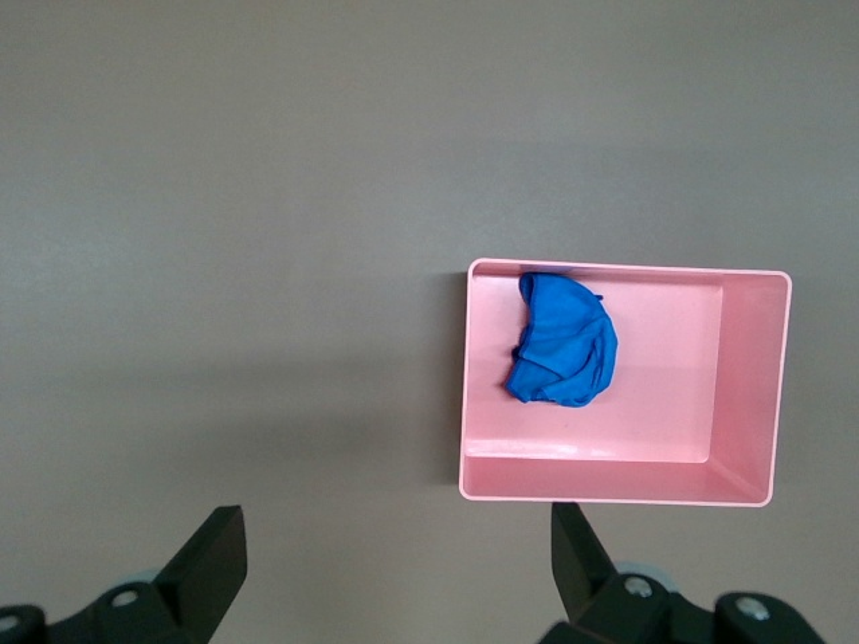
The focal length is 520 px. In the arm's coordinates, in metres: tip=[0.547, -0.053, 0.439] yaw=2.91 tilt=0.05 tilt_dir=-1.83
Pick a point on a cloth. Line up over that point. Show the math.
Cloth: at (565, 354)
Where the gripper would land: (419, 350)
Error right in the image ≈ 0.161 m
Error up in the image ≈ -0.002 m
Image right, in the arm's axes = (cos(yaw), sin(yaw)) = (cos(2.91), sin(2.91)) = (-0.973, 0.230)
Image up, in the arm's axes = (-sin(yaw), cos(yaw)) = (-0.230, -0.973)
Move = error right × image right + error up × image up = 0.161 × (-0.973, 0.230) + (-0.002) × (-0.230, -0.973) = (-0.156, 0.039) m
Goal = tip + move = (0.547, -0.053) + (-0.156, 0.039) = (0.391, -0.014) m
Length of the move = √((-0.156)² + 0.039²) = 0.161 m
Lined up before the move (within 0.02 m)? 0.161 ≥ 0.02, so no
